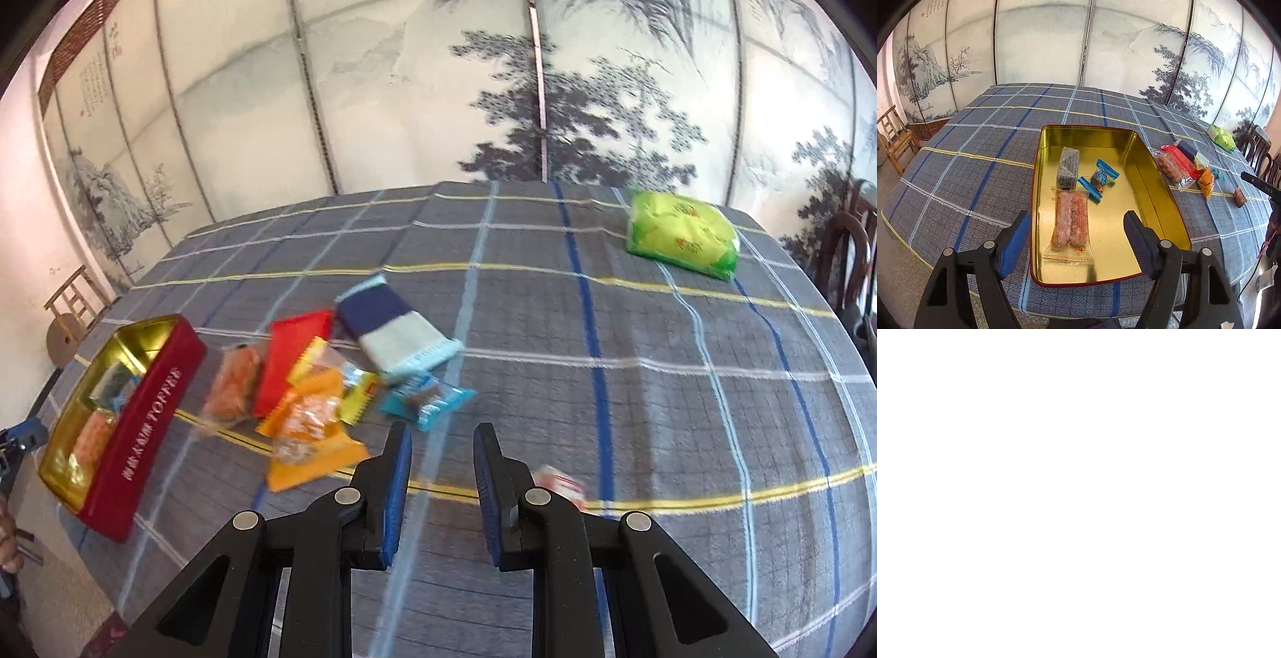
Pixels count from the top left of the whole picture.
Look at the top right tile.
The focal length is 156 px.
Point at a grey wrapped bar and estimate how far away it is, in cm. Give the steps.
Pixel: (1068, 165)
Edge pixels: (1058, 167), (1078, 169)
Span in pixels = sqrt((1078 - 1058)**2 + (169 - 167)**2) = 20 px
True span ~ 2.6 cm
Depth = focal length * true span / span in pixels = 156 * 2.6 / 20 = 20.3 cm
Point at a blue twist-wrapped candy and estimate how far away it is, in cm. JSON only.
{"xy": [1099, 178], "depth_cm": 21.8}
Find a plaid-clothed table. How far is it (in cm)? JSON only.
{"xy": [982, 141], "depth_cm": 28.3}
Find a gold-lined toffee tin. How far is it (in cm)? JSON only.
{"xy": [1152, 178], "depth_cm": 22.8}
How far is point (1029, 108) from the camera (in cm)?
39.9
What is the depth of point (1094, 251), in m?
0.170
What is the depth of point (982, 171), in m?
0.231
